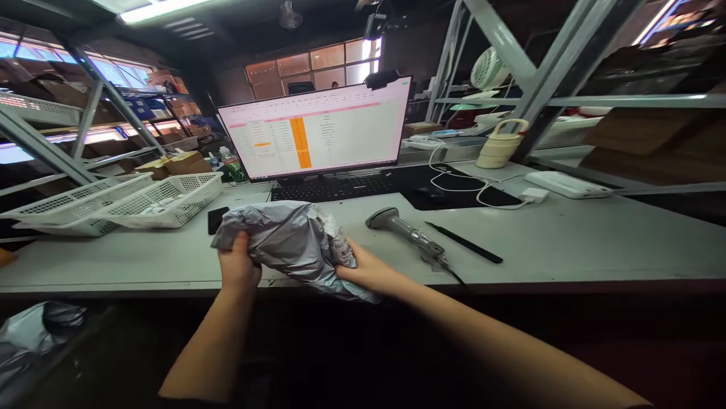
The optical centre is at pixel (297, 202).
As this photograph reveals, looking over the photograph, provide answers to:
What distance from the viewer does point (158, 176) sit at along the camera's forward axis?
0.92 meters

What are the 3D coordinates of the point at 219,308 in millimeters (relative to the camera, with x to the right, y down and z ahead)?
(-114, 204, 260)

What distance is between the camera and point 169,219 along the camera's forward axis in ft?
1.95

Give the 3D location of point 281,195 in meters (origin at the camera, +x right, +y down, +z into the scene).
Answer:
(-0.058, -0.036, 0.671)

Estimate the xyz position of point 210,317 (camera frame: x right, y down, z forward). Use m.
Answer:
(-0.126, 0.221, 0.260)

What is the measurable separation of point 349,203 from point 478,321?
1.401 ft

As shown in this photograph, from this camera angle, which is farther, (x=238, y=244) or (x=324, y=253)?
(x=324, y=253)

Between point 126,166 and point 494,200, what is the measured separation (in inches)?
77.71

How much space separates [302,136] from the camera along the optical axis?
0.58 meters

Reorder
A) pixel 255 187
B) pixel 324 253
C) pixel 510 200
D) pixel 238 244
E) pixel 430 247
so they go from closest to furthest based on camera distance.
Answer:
pixel 238 244 → pixel 324 253 → pixel 430 247 → pixel 510 200 → pixel 255 187

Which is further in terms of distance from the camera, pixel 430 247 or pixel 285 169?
pixel 285 169

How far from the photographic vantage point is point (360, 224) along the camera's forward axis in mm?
493

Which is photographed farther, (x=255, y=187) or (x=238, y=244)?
(x=255, y=187)

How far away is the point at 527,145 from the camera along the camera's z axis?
0.66 m

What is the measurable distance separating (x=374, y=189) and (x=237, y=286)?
1.781 ft

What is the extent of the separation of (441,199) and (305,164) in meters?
0.44

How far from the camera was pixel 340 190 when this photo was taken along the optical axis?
0.64 m

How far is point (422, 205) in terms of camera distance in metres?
0.52

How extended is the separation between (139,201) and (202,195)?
0.985ft

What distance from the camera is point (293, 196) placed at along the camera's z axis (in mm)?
651

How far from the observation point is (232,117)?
0.54 m

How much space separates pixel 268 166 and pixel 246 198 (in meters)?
0.21

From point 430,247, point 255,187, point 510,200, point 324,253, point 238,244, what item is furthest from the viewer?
point 255,187
